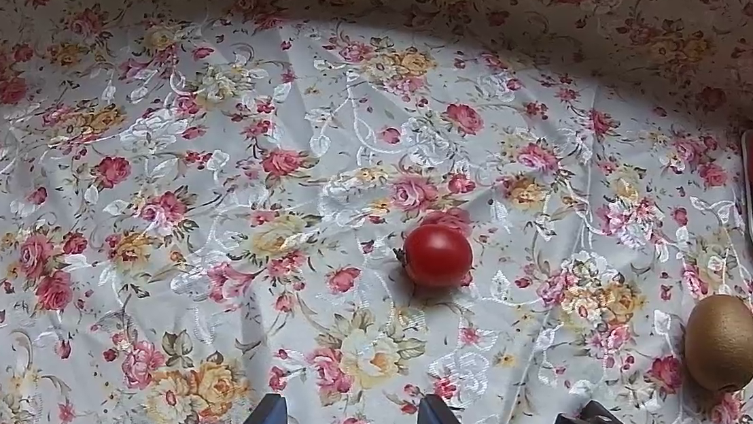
Input: Sharing only one half of the picture, left or right, which half would mostly leave out the brown kiwi?
Output: left
Input: If a card slides sideways across the lens and the dark red fruit at 435,251 is still visible after the brown kiwi is hidden, which side did the card come from, right or left?
Output: right
Input: If objects were handed over in order from the top of the image to the bottom, which of the dark red fruit at 435,251 or the brown kiwi would be handed over last?
Output: the brown kiwi
